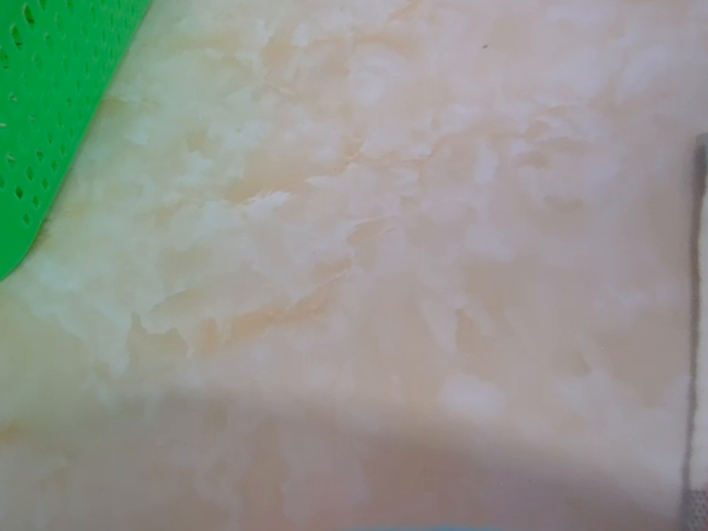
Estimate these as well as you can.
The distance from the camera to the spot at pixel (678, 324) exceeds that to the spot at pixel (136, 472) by 3.9 cm.
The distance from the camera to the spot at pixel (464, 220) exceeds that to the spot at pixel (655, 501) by 3.2 cm.
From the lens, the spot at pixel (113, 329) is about 15.8 cm away.
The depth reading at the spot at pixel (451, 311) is 17.3 cm.
